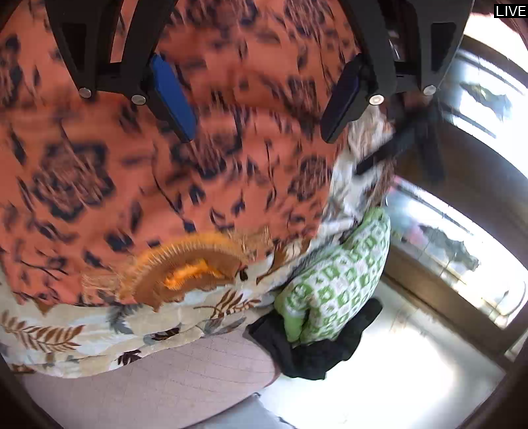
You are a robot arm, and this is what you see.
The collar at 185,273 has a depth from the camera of 23.0 cm.
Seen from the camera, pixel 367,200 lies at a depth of 62.6 cm.
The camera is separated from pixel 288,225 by 31.8 cm.
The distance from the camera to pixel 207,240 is 23.4 cm.
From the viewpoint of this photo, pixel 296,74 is 17.4 cm away.
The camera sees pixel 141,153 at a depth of 13.4 cm.
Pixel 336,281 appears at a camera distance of 41.0 cm.
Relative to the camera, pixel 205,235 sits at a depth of 22.7 cm.
